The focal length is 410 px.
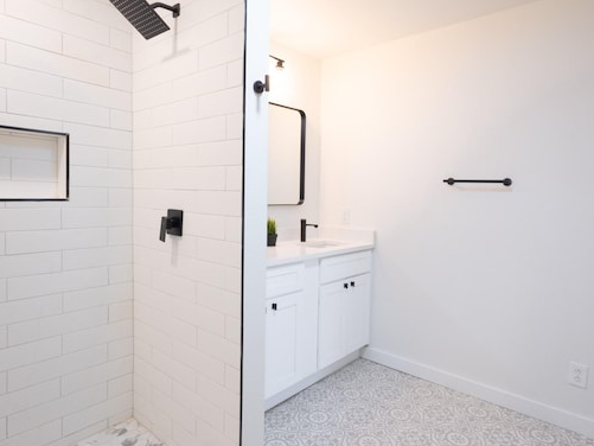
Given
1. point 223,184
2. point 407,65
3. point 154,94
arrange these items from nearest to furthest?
point 223,184, point 154,94, point 407,65

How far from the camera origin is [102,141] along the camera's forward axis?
1943 millimetres

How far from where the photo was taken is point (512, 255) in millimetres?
2342

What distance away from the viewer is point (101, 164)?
6.39 feet

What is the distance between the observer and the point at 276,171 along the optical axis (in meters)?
2.92

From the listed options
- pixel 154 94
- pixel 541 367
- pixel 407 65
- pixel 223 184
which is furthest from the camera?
pixel 407 65

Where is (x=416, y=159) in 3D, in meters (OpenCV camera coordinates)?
(0.81, -0.43, 2.73)

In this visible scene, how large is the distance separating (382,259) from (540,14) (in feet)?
5.71

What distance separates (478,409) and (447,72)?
205 centimetres

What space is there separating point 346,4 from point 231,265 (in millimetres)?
1654

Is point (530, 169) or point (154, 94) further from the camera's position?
point (530, 169)

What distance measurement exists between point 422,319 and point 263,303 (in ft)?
4.99

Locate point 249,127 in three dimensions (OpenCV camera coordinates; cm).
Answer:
(-17, -35, 153)

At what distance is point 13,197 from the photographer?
5.69 feet

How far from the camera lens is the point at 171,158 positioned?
182 centimetres

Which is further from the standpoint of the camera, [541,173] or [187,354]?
[541,173]

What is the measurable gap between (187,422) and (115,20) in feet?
6.07

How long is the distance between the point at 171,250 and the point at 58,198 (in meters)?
0.53

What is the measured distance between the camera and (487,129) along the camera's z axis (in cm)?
241

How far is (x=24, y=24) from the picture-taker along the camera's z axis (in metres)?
1.70

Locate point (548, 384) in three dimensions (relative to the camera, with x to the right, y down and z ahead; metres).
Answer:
(1.40, 0.90, 2.22)

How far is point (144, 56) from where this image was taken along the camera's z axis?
6.43 ft
